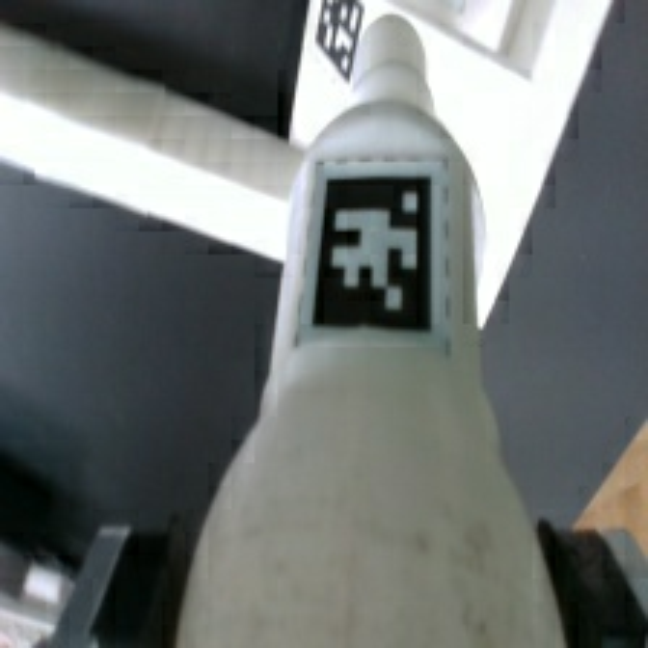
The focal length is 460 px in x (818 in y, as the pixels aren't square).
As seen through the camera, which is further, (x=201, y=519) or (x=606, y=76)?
(x=201, y=519)

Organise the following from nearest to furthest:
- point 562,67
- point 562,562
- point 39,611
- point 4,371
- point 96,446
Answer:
point 562,562 < point 562,67 < point 4,371 < point 96,446 < point 39,611

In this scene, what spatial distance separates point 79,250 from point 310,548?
0.25 metres

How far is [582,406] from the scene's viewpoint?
1.016 feet

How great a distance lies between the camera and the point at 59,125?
7.86 inches

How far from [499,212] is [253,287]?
139 mm

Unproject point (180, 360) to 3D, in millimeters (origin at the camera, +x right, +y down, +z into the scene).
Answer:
(-96, 15, 297)

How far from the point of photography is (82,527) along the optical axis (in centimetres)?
37.2

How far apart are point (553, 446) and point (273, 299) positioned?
0.683 feet

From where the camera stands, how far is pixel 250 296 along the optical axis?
0.901 feet

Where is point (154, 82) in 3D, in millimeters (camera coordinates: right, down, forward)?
(-84, -65, 223)

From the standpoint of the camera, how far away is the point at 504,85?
0.19m

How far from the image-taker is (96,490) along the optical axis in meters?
0.35

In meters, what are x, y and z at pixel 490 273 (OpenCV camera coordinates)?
(0.080, -0.013, 0.227)

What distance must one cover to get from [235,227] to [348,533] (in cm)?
16.9

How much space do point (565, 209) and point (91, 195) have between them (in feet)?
0.84

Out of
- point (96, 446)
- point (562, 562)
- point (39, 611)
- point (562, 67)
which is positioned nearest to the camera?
point (562, 562)

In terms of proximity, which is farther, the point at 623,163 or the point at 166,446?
the point at 166,446

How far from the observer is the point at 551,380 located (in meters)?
0.30

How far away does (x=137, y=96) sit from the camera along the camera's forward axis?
0.21 metres

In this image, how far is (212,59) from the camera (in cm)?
21.8

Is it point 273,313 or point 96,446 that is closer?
point 273,313
